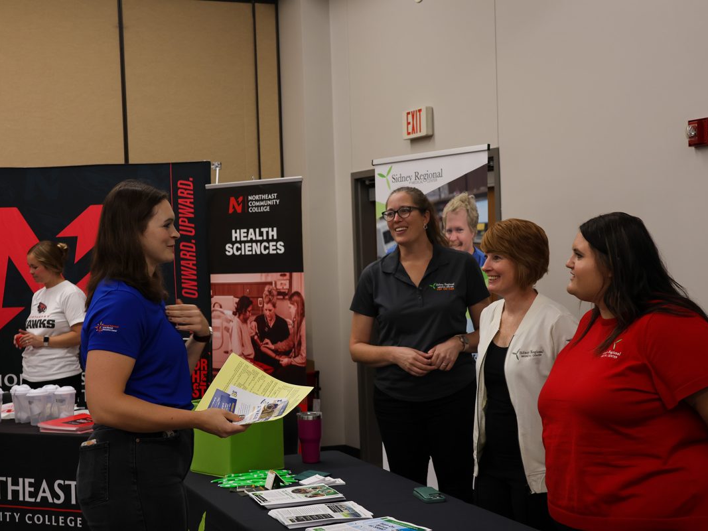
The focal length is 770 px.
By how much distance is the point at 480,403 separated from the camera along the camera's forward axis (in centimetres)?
254

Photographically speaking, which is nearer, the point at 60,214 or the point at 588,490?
the point at 588,490

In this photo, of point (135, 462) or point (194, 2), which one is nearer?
point (135, 462)

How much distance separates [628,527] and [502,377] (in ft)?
2.57

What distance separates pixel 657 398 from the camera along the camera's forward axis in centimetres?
171

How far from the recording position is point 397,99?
5328mm

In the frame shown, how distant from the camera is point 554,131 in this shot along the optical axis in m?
3.98

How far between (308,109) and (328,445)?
8.67 feet

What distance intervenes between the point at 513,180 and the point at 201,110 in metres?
3.01

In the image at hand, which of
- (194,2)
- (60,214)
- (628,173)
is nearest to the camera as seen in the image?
(628,173)

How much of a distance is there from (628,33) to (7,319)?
4.24 m

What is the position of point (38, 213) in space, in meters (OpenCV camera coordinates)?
(-2.14, -0.35, 5.24)

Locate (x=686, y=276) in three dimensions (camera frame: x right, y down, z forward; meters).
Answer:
(1.42, 0.05, 3.28)

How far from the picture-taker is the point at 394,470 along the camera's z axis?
304 centimetres

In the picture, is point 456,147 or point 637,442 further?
point 456,147

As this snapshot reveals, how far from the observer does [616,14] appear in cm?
356

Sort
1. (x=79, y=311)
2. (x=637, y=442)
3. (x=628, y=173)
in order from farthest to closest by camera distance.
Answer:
(x=79, y=311) > (x=628, y=173) > (x=637, y=442)

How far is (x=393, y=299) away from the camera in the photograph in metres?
3.13

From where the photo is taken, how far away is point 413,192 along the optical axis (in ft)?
10.4

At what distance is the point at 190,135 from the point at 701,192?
419 centimetres

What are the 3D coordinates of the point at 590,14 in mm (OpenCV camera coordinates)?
(1141, -1207, 3712)

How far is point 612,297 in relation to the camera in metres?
1.81

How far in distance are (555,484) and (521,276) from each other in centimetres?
85
